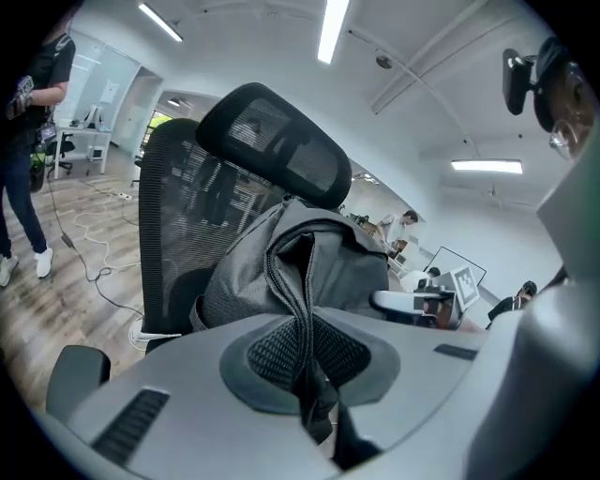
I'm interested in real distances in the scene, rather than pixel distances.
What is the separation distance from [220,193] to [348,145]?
10.544 ft

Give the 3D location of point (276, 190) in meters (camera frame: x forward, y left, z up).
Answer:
(0.326, 0.060, 0.116)

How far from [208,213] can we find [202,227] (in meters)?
0.031

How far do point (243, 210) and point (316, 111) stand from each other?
10.771 ft

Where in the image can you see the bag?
[319, 253]

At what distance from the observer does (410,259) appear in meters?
3.285

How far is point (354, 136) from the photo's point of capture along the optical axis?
2510 mm

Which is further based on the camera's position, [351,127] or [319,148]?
[351,127]

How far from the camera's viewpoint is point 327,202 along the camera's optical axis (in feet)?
1.237

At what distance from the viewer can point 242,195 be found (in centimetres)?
28.4

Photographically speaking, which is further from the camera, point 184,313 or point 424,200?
point 424,200

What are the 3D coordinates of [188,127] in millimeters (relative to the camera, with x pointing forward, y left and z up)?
(172, 199, 200)

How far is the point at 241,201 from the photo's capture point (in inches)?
11.31

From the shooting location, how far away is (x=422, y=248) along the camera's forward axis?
304.8cm

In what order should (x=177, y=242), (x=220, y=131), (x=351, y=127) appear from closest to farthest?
(x=220, y=131)
(x=177, y=242)
(x=351, y=127)

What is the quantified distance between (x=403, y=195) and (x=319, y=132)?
3.786 m

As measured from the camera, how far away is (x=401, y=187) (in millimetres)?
2927

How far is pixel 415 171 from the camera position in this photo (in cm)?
274.4
